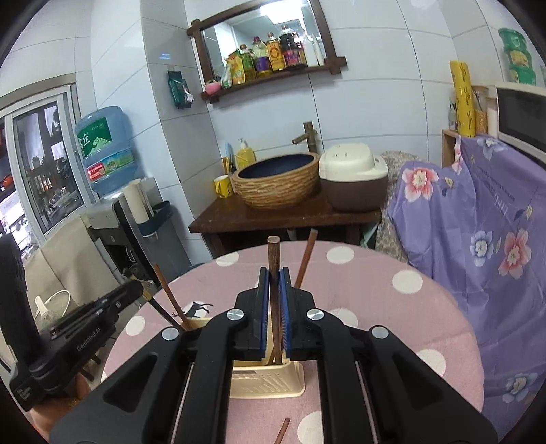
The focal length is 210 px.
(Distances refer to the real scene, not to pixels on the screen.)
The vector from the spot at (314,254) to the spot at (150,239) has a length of 0.72 meters.
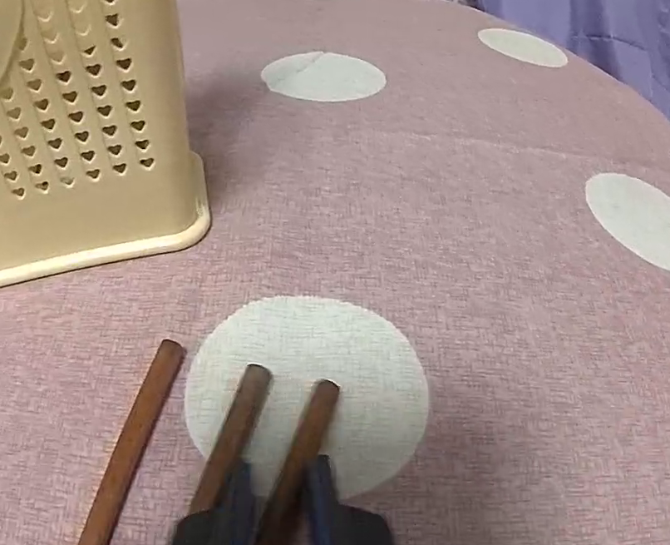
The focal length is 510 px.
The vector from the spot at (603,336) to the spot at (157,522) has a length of 0.16 meters.
